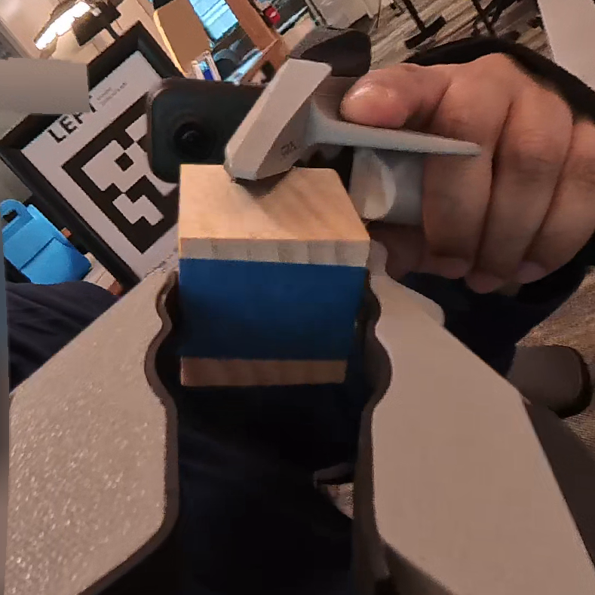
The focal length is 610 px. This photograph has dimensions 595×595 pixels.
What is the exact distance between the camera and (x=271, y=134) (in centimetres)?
13.9

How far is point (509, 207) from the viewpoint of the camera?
7.93 inches

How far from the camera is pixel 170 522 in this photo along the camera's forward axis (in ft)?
0.234

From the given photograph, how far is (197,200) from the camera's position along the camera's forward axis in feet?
0.438

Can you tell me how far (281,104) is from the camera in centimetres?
15.1

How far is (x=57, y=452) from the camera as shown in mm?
81

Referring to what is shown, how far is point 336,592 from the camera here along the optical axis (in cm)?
32.6
